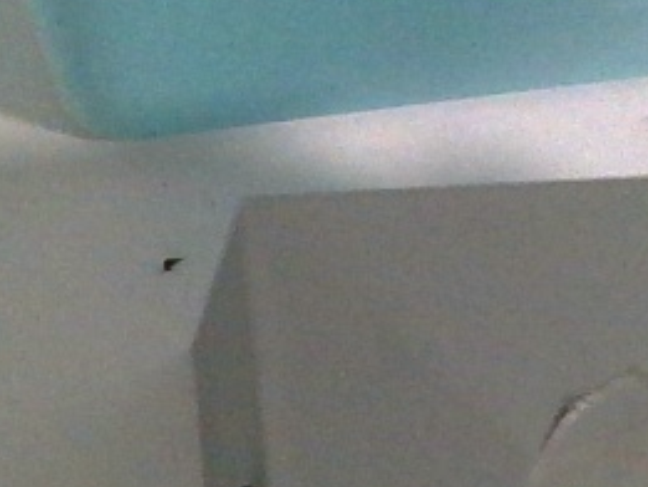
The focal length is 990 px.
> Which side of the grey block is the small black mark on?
The small black mark is to the left of the grey block.
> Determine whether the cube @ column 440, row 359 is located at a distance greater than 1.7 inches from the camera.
Yes.
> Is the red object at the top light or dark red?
Teal
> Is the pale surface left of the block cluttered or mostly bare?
It is mostly bare, apart from a small black mark.
